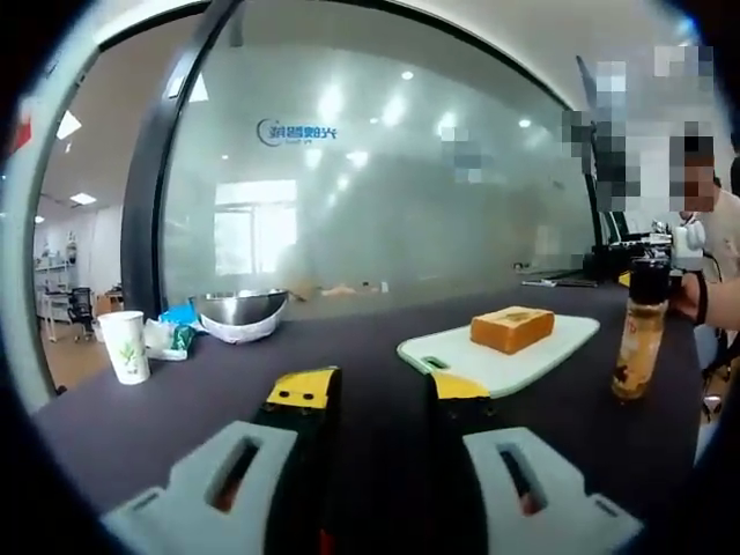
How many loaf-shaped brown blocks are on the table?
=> One
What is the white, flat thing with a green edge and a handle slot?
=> A cutting board
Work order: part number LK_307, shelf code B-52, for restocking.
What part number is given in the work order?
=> The part number is LK_307.
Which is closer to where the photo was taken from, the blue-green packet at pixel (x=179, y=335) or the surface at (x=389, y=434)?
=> the surface at (x=389, y=434)
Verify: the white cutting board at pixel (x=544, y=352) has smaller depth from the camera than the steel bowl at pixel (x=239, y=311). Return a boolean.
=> true
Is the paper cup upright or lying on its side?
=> The paper cup is standing upright.
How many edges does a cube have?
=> Twelve edges
